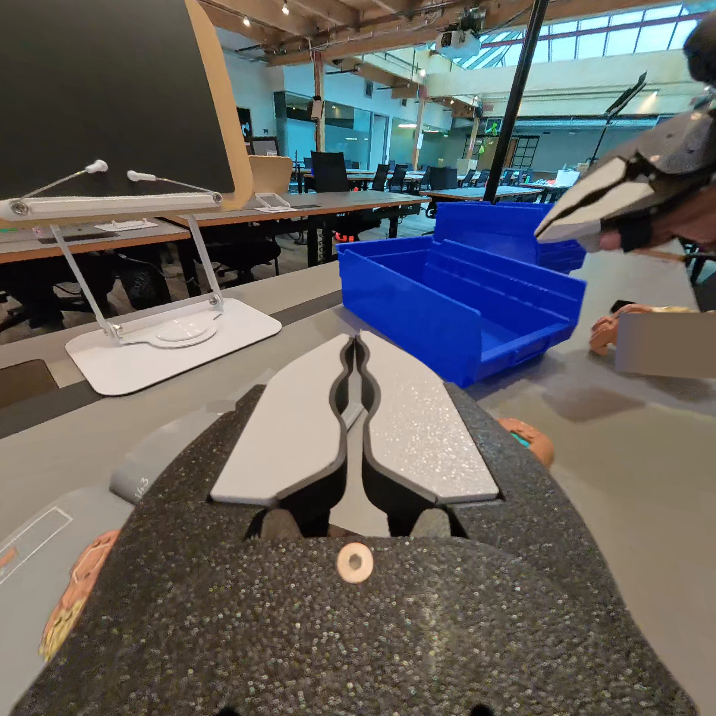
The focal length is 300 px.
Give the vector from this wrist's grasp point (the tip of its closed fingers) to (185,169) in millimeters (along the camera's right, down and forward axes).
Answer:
(-216, -227, 232)

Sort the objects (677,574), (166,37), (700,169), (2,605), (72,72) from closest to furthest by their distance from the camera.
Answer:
(2,605)
(677,574)
(700,169)
(72,72)
(166,37)

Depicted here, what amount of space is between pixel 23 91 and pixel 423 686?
1.592 feet

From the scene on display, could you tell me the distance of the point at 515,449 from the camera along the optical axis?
0.242 feet

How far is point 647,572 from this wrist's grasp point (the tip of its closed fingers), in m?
0.25

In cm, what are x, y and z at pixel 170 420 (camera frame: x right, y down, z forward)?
(-17.7, 5.9, 28.4)

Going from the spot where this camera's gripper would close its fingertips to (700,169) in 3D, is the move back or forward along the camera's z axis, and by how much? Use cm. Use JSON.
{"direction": "forward", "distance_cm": 10.1}

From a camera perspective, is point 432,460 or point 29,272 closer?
point 432,460

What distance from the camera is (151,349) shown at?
1.220 ft

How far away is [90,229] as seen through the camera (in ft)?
4.48

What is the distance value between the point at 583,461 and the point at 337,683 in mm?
315

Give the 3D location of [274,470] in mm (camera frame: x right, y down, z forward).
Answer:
(-19, 26, 69)

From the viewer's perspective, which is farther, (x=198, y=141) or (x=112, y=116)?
(x=198, y=141)

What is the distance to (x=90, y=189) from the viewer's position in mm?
318

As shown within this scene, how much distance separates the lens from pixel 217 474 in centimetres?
6.8

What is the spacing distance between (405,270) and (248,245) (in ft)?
6.26

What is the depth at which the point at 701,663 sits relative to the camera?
16.1 cm

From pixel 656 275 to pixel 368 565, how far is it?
133.2 centimetres

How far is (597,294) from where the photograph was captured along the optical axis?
65.8 centimetres

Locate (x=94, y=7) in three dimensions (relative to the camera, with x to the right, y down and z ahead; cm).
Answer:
(-26.4, -35.2, 30.1)

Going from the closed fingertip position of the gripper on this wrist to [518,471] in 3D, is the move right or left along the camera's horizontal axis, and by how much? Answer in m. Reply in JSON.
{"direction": "right", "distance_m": 0.037}

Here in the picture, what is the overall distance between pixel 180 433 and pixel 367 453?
0.722 ft

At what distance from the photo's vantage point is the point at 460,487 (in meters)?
0.07

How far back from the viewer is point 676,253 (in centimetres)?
132.6

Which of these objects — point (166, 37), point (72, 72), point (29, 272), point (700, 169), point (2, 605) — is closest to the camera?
point (2, 605)

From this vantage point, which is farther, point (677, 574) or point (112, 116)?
point (112, 116)

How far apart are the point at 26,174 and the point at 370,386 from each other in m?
0.41
